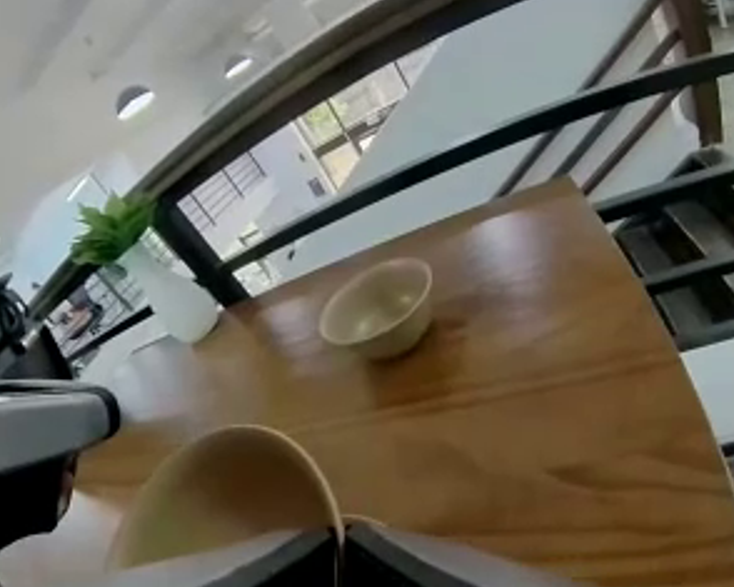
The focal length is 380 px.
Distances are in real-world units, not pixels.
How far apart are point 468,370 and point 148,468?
0.423 metres

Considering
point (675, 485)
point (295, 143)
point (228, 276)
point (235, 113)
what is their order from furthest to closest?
point (295, 143) → point (228, 276) → point (235, 113) → point (675, 485)

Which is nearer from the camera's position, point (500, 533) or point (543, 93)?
point (500, 533)

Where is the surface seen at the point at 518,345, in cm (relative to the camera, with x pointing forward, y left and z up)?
(28.7, -11.9, -3.9)

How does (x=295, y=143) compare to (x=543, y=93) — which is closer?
(x=543, y=93)

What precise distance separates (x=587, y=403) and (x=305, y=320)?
1.213 feet

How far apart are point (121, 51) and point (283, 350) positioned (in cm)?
634.5

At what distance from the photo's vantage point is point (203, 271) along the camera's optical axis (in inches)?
30.84

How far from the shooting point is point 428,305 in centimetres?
33.7

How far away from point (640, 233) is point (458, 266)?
6.335ft

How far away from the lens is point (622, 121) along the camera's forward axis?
5.523 ft

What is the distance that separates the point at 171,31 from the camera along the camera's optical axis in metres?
4.850

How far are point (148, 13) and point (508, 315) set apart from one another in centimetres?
635.8

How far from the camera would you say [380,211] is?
7.547 ft

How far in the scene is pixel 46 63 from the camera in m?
3.568

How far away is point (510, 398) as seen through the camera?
0.253 meters

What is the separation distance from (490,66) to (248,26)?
5.812 metres

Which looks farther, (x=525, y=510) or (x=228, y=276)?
(x=228, y=276)

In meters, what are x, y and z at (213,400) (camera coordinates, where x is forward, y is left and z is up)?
(0.469, 0.206, -0.141)

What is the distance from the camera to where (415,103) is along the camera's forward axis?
192.6 centimetres

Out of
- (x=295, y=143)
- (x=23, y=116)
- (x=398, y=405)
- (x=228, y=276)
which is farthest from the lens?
(x=295, y=143)

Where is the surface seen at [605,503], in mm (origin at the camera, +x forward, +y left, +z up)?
(165, -129, -107)

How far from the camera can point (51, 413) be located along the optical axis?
0.123m
